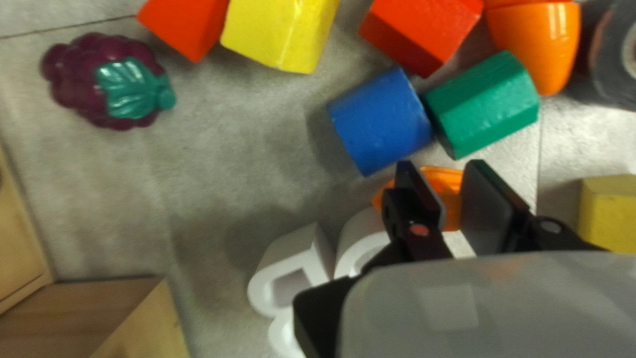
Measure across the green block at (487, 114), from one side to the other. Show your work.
Actual span ≈ 3.5 cm
Edge pixels: (466, 70), (500, 139)
Span in the image = sqrt((500 - 466)^2 + (139 - 70)^2) = 77 px
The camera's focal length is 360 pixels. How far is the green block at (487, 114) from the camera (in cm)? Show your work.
Distance from the camera = focal length * actual span / span in the image = 360 * 3.5 / 77 = 16.4 cm
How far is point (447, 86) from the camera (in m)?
0.165
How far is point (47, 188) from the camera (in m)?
0.230
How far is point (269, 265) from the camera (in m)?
0.188
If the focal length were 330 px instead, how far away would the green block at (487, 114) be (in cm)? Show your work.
Distance from the camera = focal length * actual span / span in the image = 330 * 3.5 / 77 = 15.0 cm
